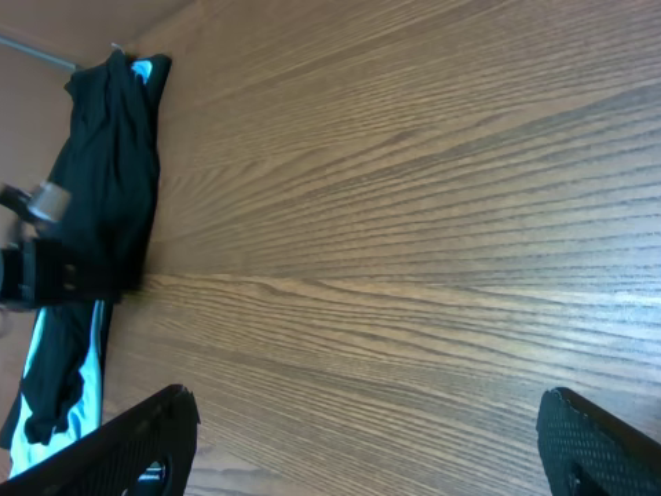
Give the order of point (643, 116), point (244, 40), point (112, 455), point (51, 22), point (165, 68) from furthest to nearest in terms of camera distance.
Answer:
point (51, 22) > point (165, 68) > point (244, 40) > point (643, 116) > point (112, 455)

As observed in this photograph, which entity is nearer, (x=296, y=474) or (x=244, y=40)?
(x=296, y=474)

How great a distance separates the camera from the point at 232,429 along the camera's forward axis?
42.1 centimetres

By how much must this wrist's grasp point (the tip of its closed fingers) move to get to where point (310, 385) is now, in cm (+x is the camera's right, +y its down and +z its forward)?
(-2.3, 7.7, 27.3)

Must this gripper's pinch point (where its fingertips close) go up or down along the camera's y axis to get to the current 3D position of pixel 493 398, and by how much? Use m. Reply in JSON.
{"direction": "down", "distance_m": 0.058}

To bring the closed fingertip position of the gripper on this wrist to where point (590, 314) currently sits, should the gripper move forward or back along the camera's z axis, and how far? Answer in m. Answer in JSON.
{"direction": "forward", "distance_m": 0.145}

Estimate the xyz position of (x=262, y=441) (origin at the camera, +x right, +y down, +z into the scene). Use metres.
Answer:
(-0.058, 0.168, 0.392)

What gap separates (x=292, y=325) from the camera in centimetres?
39.3

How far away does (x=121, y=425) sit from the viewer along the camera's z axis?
75 millimetres

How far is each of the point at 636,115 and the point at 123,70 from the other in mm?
661

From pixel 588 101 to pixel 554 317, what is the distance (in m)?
0.133

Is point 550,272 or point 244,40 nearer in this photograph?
point 550,272

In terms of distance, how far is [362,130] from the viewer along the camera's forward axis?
0.378m

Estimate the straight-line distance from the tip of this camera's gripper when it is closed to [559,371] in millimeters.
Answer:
198

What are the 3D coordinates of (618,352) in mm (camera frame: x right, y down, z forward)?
(155, 56, 227)

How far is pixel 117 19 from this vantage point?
0.713 metres

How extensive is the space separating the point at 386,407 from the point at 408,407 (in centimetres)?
1.8

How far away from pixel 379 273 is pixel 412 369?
7.6 centimetres

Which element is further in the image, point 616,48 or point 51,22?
point 51,22

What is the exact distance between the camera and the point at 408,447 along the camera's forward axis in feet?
0.983

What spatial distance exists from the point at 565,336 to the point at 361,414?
15.7 centimetres

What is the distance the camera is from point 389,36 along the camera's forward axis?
37.6 cm

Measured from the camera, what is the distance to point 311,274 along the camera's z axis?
38.8cm

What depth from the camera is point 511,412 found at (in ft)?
0.848

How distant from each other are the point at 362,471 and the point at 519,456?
0.385 feet

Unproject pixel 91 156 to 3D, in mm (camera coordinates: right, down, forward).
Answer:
(-342, -132, 669)

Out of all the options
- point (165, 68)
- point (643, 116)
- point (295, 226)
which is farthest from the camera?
point (165, 68)
